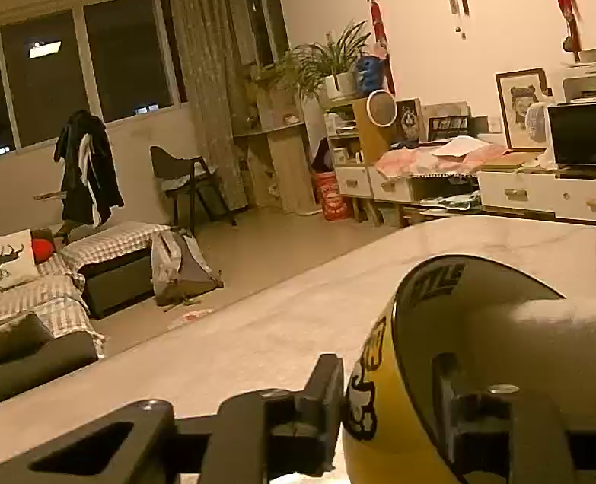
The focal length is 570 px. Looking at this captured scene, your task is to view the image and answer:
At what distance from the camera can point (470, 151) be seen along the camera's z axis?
264.8 centimetres

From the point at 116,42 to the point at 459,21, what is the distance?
112.94 inches

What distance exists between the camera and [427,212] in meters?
2.87

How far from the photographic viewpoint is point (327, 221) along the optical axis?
370.4 cm

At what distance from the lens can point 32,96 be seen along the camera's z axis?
13.160 ft

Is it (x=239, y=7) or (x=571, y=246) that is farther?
(x=239, y=7)

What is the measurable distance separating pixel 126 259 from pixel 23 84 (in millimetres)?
2077

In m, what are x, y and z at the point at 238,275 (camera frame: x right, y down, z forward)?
(-0.322, 0.182, 3.052)

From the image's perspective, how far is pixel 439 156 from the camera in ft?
9.09

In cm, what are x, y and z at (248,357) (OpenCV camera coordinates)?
(-3.5, 7.9, 38.5)

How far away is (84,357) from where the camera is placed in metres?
1.15

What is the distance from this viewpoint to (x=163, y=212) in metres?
4.43

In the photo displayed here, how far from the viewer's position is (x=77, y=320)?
1.84 meters

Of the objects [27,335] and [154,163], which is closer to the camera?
[27,335]

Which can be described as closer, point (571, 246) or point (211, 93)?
point (571, 246)

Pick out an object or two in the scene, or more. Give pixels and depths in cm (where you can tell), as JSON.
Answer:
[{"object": "pale marble table", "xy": [266, 339], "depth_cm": 41.0}, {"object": "bowl", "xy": [395, 392]}]

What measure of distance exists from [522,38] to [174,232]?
207.2 cm

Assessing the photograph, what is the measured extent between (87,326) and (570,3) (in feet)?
7.61
